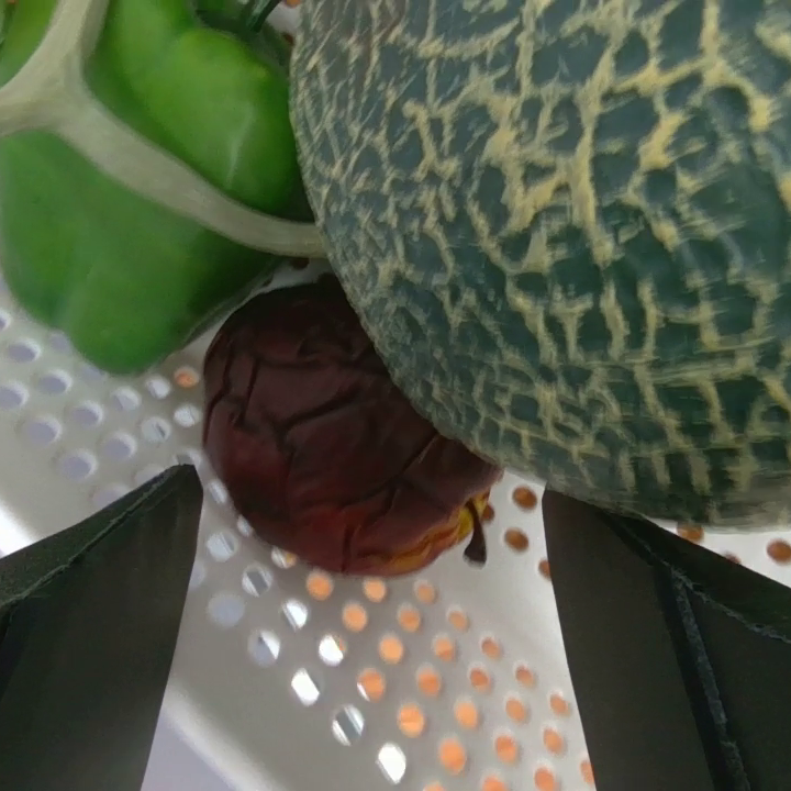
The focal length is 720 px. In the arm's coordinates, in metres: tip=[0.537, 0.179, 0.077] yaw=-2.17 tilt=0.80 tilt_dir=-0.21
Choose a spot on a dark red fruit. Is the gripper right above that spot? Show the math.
Dark red fruit: at (332, 429)
Going straight down, the gripper lands at: (372, 493)
Offset right in the picture ≈ -0.004 m
Offset up in the picture ≈ 0.016 m
Picture right, in the arm's axes = (cos(yaw), sin(yaw)) = (cos(-2.17), sin(-2.17)) = (-0.564, -0.826)
Picture up, in the arm's axes = (-sin(yaw), cos(yaw)) = (0.826, -0.564)
Move = offset right * picture right + offset up * picture up = -0.004 * (-0.564, -0.826) + 0.016 * (0.826, -0.564) = (0.015, -0.006) m
New position = tip + move = (0.537, 0.179) + (0.015, -0.006) = (0.552, 0.173) m
Distance to move = sqrt(0.015^2 + (-0.006)^2) = 0.016 m
Lined up (within 0.02 m)? 0.016 < 0.02, so yes
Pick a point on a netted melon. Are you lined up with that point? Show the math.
Netted melon: at (720, 247)
Going straight down, the gripper lands at: (372, 493)
Offset right in the picture ≈ 0.058 m
Offset up in the picture ≈ 0.046 m
Picture right, in the arm's axes = (cos(yaw), sin(yaw)) = (cos(-2.17), sin(-2.17)) = (-0.564, -0.826)
Picture up, in the arm's axes = (-sin(yaw), cos(yaw)) = (0.826, -0.564)
Move = offset right * picture right + offset up * picture up = 0.058 * (-0.564, -0.826) + 0.046 * (0.826, -0.564) = (0.005, -0.074) m
New position = tip + move = (0.537, 0.179) + (0.005, -0.074) = (0.542, 0.105) m
Distance to move = sqrt(0.005^2 + (-0.074)^2) = 0.074 m
Lined up (within 0.02 m)? 0.074 >= 0.02, so no
